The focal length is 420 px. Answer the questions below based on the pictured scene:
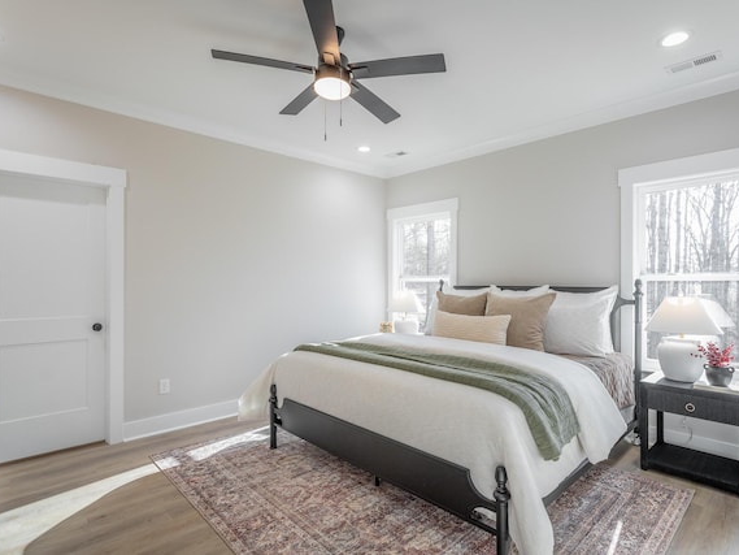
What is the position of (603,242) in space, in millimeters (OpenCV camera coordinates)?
(1951, -292, 3453)

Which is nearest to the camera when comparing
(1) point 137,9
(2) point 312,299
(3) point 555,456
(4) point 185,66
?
(3) point 555,456

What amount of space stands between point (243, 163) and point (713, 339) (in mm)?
4179

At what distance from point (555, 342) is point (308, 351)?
6.22ft

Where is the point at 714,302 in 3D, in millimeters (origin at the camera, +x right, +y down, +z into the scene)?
(2416, 173, 2871)

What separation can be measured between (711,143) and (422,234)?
9.45 feet

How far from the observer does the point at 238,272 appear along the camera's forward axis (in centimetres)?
407

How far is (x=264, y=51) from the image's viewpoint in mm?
2614

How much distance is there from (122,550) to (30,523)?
2.14 feet

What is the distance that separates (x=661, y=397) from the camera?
268 centimetres

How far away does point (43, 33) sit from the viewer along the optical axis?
2.47m

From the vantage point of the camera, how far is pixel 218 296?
3938mm

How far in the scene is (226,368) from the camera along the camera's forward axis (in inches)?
157

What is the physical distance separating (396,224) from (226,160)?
2191 mm

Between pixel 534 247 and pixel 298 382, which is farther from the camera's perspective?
pixel 534 247

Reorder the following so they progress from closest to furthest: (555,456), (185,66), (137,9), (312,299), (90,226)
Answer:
(555,456) → (137,9) → (185,66) → (90,226) → (312,299)

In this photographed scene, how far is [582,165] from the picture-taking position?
3587mm

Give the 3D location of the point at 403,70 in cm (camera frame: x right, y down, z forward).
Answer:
(18, -110, 224)

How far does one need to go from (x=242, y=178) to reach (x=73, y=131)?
4.36ft

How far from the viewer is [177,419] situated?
3.68m

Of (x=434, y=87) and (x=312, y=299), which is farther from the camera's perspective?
(x=312, y=299)

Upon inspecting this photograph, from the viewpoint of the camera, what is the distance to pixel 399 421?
2211 mm

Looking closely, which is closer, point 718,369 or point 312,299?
point 718,369
